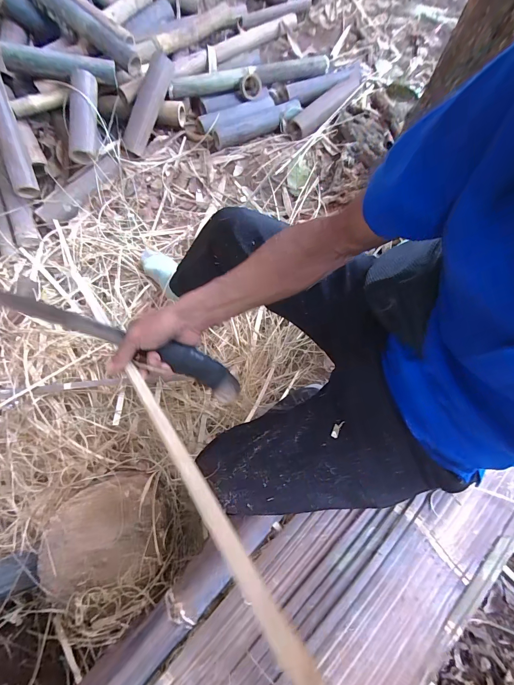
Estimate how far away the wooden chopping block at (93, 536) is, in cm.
69.6
